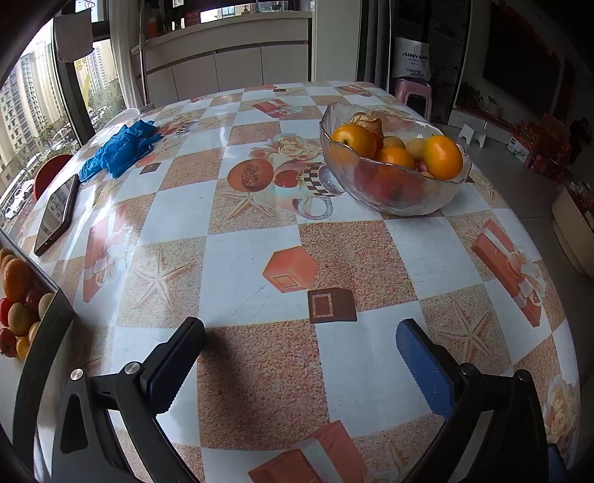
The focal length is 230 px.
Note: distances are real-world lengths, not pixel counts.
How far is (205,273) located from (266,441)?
10.2cm

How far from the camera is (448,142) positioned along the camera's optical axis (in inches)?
5.31

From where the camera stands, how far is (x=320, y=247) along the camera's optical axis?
0.475ft

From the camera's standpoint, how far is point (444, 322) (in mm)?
113

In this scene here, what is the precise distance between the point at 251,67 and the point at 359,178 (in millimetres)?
1455

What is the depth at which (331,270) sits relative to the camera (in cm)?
13.5

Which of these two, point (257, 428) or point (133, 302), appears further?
point (133, 302)

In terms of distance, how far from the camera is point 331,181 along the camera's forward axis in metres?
0.186

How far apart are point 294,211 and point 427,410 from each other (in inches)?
6.03

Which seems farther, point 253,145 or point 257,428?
point 253,145

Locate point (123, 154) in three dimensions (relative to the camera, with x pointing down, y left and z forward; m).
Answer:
(-0.131, 0.230, 0.212)

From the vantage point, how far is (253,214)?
0.532ft

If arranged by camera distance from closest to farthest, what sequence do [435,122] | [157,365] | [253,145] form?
[157,365] < [253,145] < [435,122]

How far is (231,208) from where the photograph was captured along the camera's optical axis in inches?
6.54

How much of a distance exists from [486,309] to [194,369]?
0.183m

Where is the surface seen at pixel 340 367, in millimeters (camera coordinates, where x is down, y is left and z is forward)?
(56, -20, 102)

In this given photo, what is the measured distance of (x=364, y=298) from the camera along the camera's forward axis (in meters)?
0.124

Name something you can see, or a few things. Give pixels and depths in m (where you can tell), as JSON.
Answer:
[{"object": "tabletop", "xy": [238, 260], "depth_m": 0.139}, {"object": "glass bowl", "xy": [394, 175]}]
